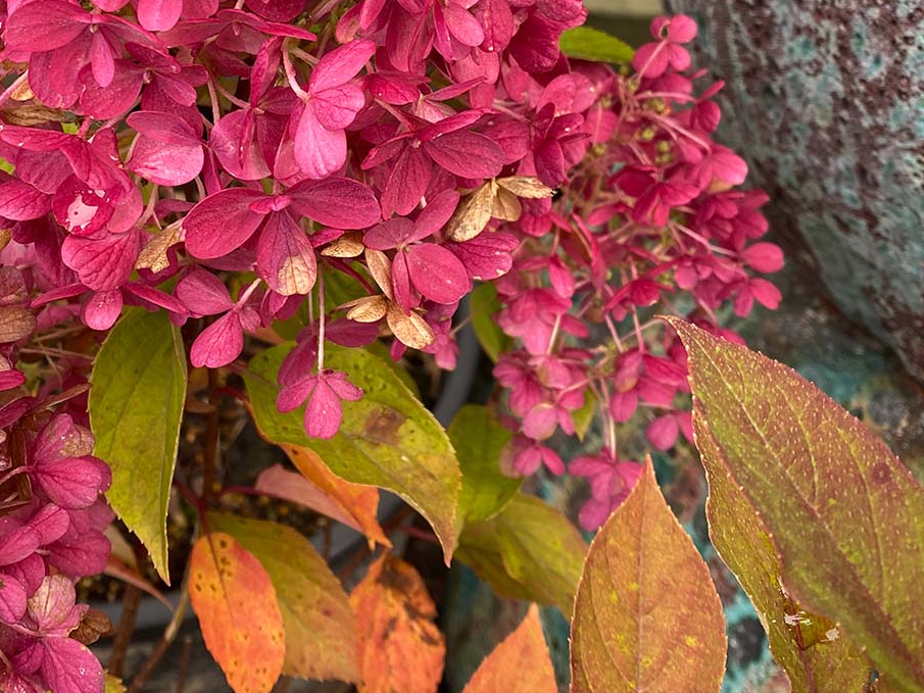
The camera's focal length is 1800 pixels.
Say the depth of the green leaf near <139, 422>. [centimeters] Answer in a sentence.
From the viewpoint of this photo, the green leaf near <139, 422> is 52.7cm away.

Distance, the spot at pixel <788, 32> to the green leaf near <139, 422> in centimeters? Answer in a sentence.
The real-world distance between the spot at pixel <788, 32> and the green leaf near <139, 422> is approximately 25.4cm.

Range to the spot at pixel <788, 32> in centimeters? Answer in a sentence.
The estimated depth of the spot at pixel <788, 32> from the camera is 60.4cm.

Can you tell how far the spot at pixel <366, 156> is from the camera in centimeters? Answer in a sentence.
The spot at pixel <366, 156> appears at a camera distance of 49.4cm.

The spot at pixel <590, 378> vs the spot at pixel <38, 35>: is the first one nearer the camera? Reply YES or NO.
NO.

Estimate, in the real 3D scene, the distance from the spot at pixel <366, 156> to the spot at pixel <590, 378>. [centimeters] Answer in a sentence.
The estimated distance from the spot at pixel <590, 378> to the spot at pixel <366, 156> is 13.0cm.

